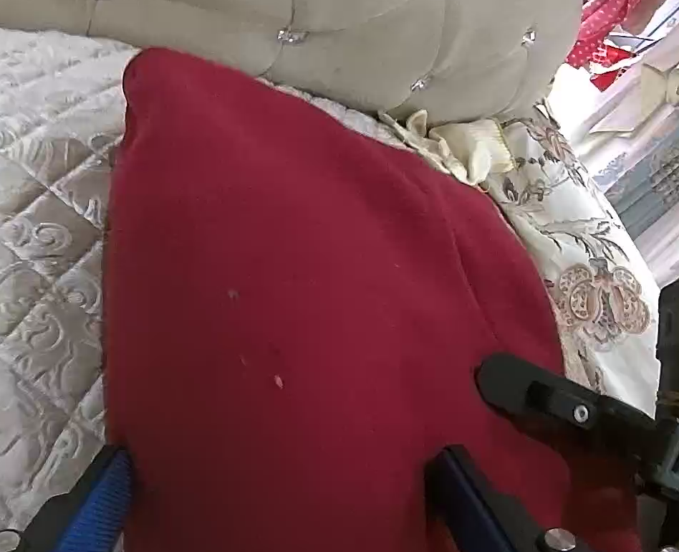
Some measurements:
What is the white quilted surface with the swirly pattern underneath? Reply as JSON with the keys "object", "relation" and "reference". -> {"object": "white quilted surface", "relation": "under", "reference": "dark red fabric"}
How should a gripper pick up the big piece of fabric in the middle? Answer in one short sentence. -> Pinch a loose edge or fold gently and lift slowly so it doesn't snag.
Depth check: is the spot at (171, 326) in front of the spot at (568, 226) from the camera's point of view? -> yes
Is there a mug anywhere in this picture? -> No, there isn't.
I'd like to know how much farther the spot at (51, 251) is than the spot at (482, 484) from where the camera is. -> 45 mm
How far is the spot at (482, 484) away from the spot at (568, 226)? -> 505 mm
